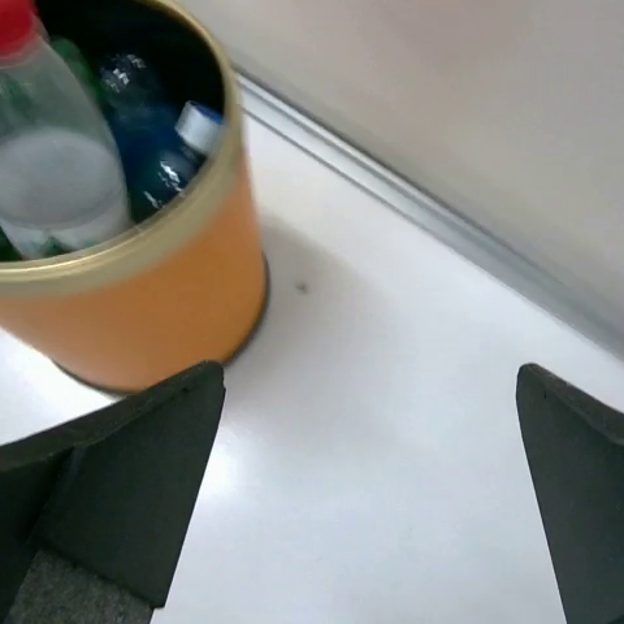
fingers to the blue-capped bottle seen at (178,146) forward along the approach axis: 0.249 m
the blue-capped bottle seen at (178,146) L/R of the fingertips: Left
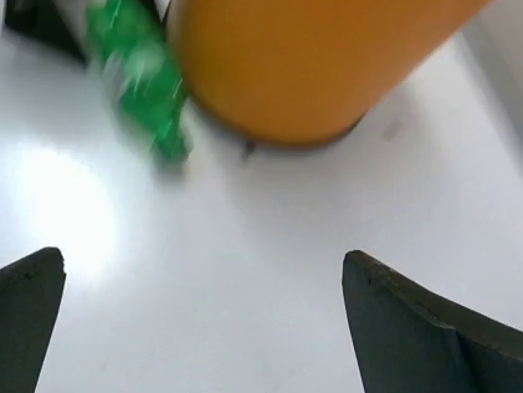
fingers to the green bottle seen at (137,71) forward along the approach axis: 0.257 m
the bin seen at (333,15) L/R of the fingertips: Right
